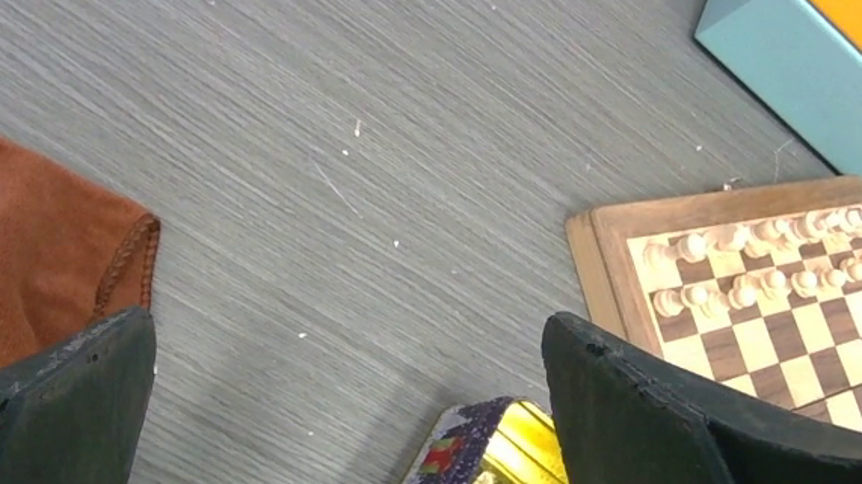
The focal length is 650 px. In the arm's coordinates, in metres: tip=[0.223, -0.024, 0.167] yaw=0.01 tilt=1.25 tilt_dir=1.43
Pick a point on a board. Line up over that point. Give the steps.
Board: at (826, 352)
Where the gripper would land: (204, 400)
Offset right in the picture ≈ 0.394 m
Offset up in the picture ≈ 0.044 m
Picture right, in the arm's axes = (cos(yaw), sin(yaw)) = (cos(0.01), sin(0.01)) = (1.000, 0.010)
Picture up, in the arm's axes = (-sin(yaw), cos(yaw)) = (-0.010, 1.000)
Move = offset right * picture right + offset up * picture up = 0.394 * (1.000, 0.010) + 0.044 * (-0.010, 1.000) = (0.394, 0.048) m
Goal = tip + move = (0.223, -0.024) + (0.394, 0.048) = (0.617, 0.024) m
Length of the move = sqrt(0.394^2 + 0.048^2) = 0.397 m
Already lined up (within 0.02 m)? 0.397 >= 0.02, so no
